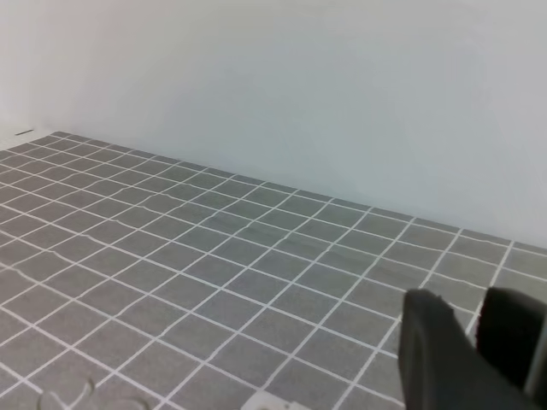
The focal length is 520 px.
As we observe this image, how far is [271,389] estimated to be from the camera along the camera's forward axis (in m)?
0.35

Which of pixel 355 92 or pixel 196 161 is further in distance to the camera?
pixel 196 161

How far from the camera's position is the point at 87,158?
758 mm

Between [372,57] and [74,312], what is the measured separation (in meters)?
0.37

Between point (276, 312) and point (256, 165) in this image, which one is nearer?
point (276, 312)

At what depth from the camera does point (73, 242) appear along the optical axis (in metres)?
0.53

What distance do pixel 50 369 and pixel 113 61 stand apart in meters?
0.50

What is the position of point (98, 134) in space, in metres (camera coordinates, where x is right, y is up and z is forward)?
(-0.261, 0.135, 0.825)

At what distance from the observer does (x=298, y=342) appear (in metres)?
0.39

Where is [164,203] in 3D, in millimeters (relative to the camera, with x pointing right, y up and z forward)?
(-118, 19, 613)

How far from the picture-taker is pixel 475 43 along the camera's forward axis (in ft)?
1.53

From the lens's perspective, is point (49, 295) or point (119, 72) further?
point (119, 72)

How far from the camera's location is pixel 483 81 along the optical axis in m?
0.47

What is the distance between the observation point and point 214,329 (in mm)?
403

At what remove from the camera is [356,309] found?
1.388 ft

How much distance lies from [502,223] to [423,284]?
130mm

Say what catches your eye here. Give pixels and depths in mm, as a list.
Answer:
- white wall [273, 85]: 604 mm

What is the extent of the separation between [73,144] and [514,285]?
651mm
